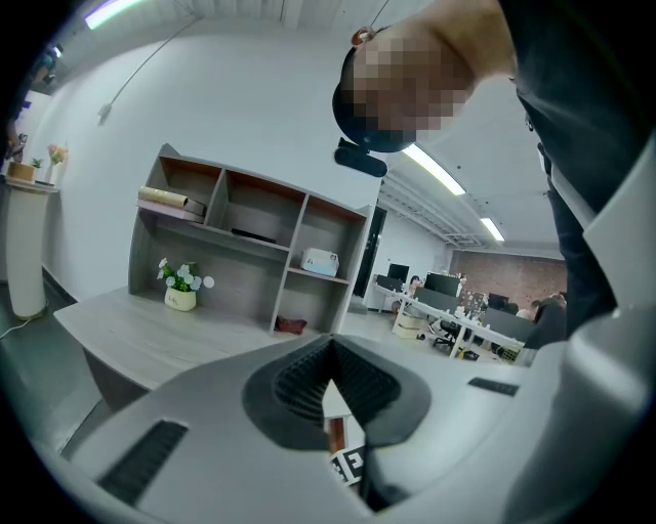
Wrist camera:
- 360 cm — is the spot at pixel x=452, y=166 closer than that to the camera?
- yes
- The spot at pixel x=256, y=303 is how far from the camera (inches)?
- 23.3 in
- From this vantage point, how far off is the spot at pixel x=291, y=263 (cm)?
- 61.8 cm
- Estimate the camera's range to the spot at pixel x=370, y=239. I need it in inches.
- 149.2 in
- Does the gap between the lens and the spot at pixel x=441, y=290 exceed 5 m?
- no
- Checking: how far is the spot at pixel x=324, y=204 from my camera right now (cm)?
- 56.1 cm
